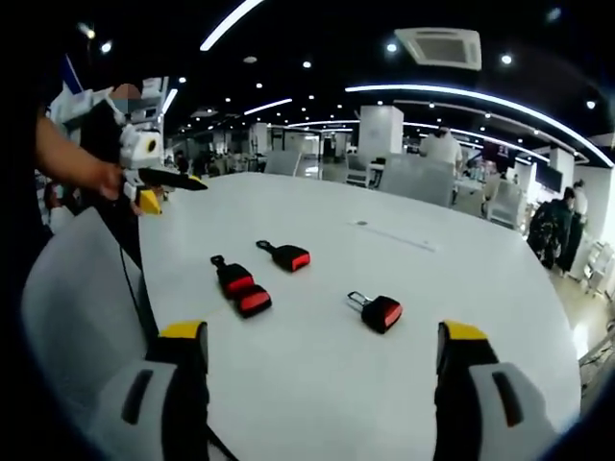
the surface at (276, 180) vs the surface at (159, 166) farther: surface at (276, 180)
the surface at (273, 187) vs the surface at (245, 316) farther: surface at (273, 187)
the surface at (199, 133) vs the surface at (449, 208) farther: surface at (199, 133)
measured depth of the surface at (307, 155) (cm): 593
